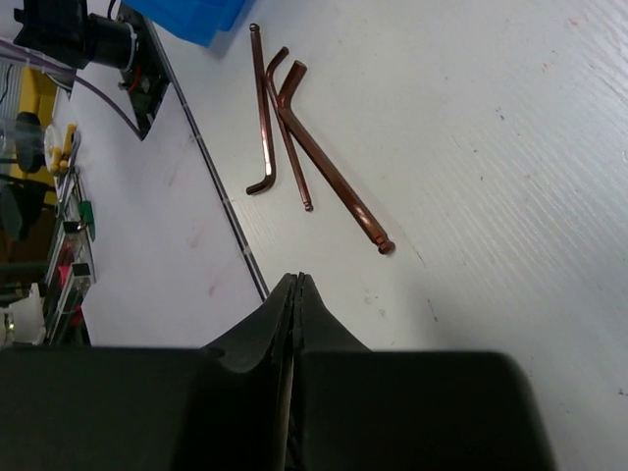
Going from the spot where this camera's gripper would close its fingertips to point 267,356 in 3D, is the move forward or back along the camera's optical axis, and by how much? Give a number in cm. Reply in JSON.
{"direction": "back", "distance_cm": 7.6}

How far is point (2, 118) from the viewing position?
42.59 inches

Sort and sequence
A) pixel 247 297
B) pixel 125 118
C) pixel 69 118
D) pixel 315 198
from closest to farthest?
pixel 315 198 → pixel 247 297 → pixel 125 118 → pixel 69 118

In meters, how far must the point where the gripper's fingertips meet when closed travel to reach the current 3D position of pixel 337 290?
0.17

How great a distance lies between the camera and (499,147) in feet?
0.71

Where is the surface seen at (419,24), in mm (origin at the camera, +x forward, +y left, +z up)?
(249, -69, 142)

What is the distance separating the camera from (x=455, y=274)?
24.0 centimetres

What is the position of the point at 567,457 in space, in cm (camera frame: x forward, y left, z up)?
(20.1, -13.4, -11.4)

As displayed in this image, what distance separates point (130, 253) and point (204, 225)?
0.825ft

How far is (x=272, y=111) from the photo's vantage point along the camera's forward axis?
35.9 cm

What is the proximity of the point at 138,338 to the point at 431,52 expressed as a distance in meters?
0.59

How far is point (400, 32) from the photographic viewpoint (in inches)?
10.21

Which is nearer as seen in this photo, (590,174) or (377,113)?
(590,174)

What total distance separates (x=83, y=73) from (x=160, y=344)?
581 millimetres

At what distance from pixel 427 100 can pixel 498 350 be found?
16.1cm

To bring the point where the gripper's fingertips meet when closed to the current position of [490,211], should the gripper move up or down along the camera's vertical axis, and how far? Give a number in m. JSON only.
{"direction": "up", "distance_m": 0.034}

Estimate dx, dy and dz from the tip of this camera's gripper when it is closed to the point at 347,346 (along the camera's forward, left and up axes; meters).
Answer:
(-0.068, -0.013, -0.006)

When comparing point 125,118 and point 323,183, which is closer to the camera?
point 323,183

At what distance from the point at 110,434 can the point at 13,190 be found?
234.8 centimetres

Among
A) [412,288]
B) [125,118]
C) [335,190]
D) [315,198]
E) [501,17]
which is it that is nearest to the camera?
[501,17]

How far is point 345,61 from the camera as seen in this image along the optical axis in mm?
294

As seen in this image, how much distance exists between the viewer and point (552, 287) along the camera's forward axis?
0.20m

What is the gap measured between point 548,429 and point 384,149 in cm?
19.6

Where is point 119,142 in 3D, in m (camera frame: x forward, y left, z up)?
(0.644, 0.329, 0.167)

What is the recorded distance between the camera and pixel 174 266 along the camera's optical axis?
1.686 feet

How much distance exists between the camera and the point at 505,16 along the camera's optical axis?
0.697 ft

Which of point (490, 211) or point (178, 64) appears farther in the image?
point (178, 64)
